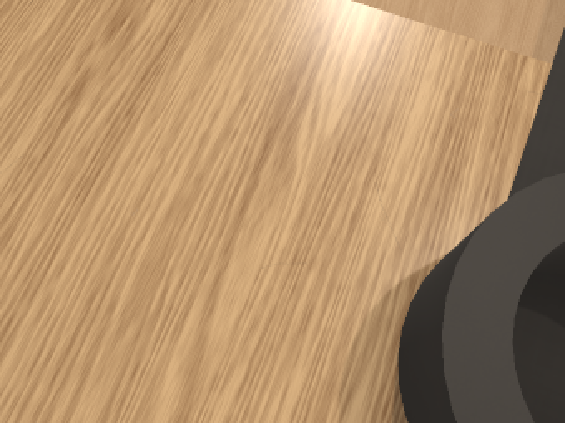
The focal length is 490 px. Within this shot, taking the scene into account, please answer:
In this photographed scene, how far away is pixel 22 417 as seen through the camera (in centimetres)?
15.9

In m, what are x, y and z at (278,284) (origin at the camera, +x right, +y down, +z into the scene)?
(-0.001, 0.027, 0.178)

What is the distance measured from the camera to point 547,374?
0.165m

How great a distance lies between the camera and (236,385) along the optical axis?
16.3 cm

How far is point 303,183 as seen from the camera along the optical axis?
0.636 feet

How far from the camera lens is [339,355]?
0.550 feet

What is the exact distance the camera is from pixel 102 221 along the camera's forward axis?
0.612ft

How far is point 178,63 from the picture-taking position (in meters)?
0.215

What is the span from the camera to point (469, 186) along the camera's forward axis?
0.637 feet

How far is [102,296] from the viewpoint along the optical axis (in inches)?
6.90
